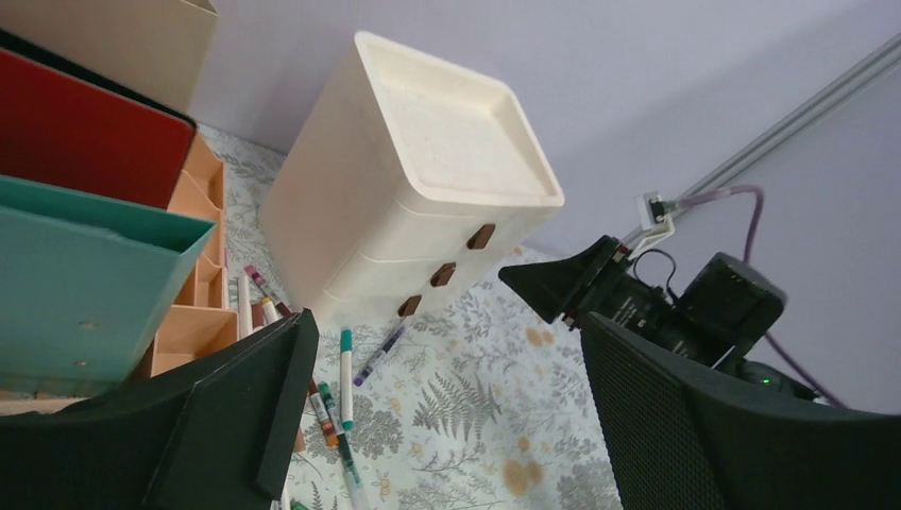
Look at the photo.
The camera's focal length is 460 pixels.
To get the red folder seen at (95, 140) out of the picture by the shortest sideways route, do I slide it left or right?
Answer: left
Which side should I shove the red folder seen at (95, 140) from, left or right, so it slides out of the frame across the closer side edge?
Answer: right
